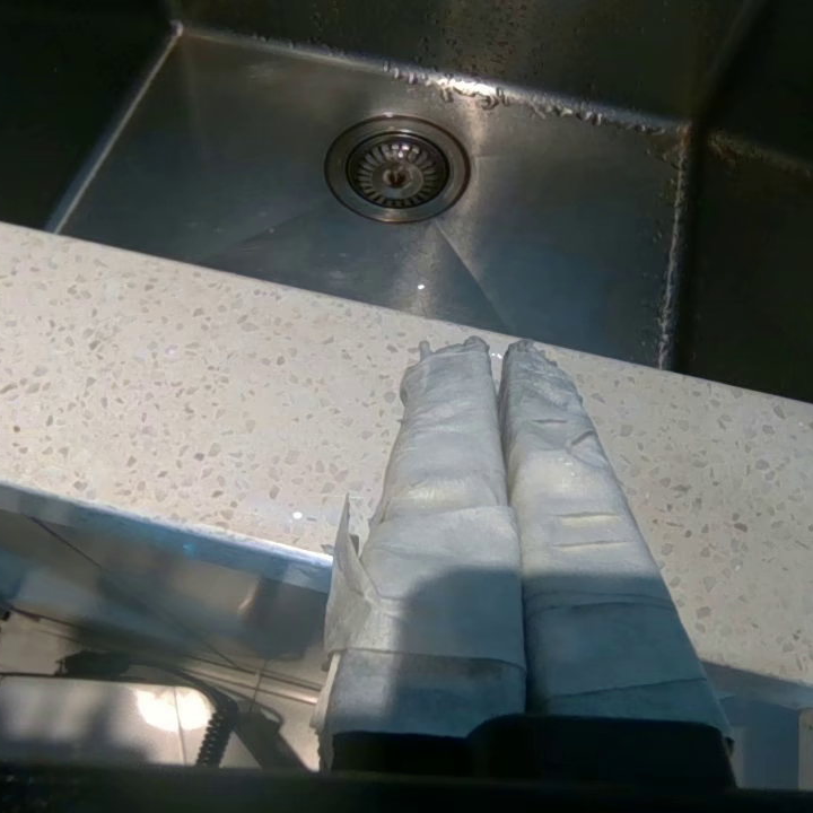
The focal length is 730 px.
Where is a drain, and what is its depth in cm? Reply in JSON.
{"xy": [395, 159], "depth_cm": 60.3}
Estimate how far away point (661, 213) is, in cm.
58.5
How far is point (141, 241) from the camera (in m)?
0.558
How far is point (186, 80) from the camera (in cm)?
63.5
